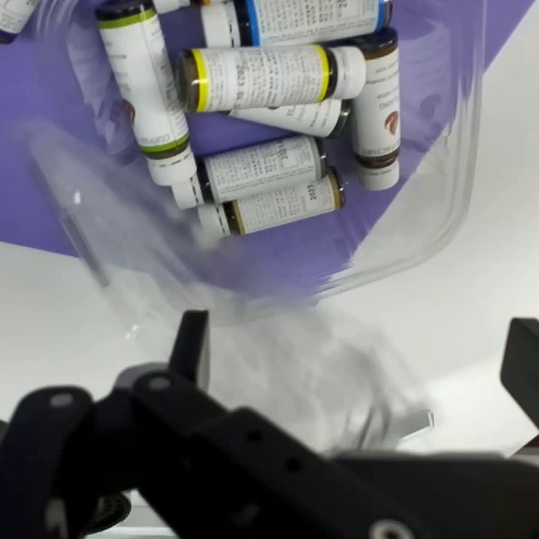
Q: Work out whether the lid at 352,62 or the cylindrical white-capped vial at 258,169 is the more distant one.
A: the cylindrical white-capped vial
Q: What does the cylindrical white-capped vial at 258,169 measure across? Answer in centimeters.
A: ~2.3 cm
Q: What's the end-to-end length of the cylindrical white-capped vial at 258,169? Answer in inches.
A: ~3.0 in
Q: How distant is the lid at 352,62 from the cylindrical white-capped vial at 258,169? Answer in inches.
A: ~2.6 in
